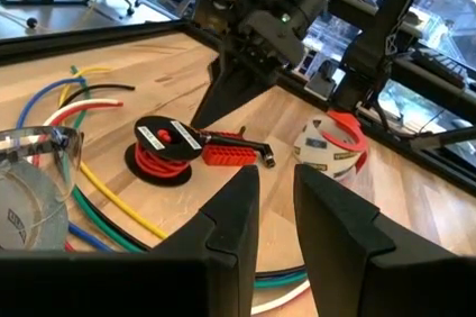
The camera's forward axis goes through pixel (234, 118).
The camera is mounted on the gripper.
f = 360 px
(1) Determine the 3D coordinates of the spool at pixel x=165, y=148 in the camera frame, defined as x right, y down, z forward, and express them in cm.
Solution: (-6.2, 2.7, 32.6)
(2) Please provide the camera-relative position of the tape roll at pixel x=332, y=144 as an (x, y, z) triple in cm, using the convention x right, y down, z forward.
Solution: (12.3, 3.3, 45.4)
